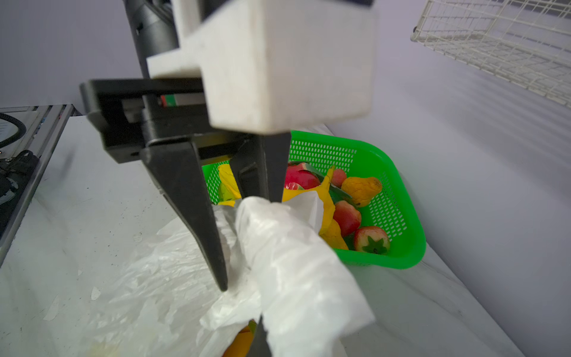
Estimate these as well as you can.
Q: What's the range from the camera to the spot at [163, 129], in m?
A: 0.086
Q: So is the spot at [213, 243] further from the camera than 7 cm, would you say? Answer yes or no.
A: Yes
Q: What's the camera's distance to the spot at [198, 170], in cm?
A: 9.2
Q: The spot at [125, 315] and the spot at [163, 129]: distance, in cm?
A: 9.2
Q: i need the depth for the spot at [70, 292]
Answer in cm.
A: 28.8
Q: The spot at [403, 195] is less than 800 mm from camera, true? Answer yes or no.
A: Yes
